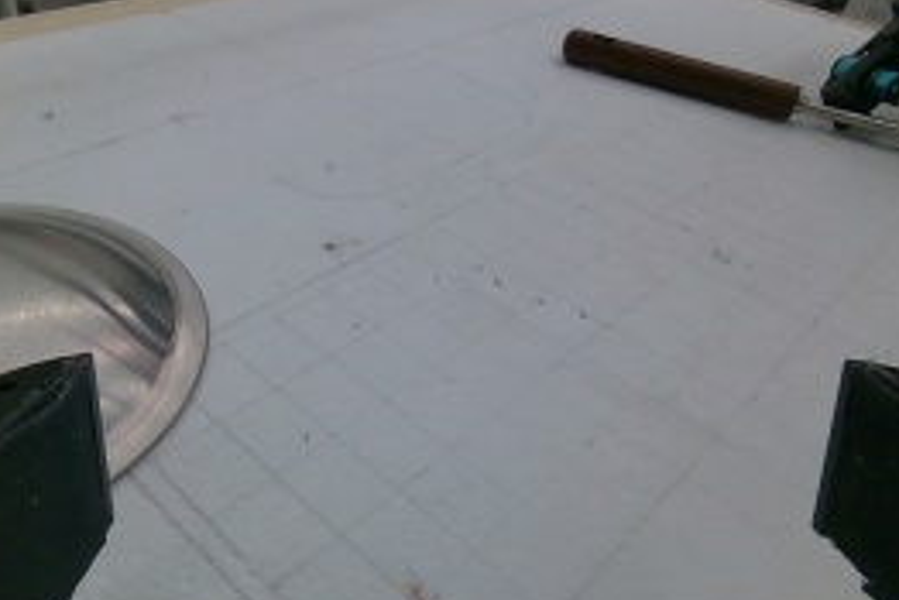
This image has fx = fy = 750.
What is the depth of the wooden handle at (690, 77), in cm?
40.5
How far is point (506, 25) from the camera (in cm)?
49.8
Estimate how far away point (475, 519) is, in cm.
18.1
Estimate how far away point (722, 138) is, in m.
0.378
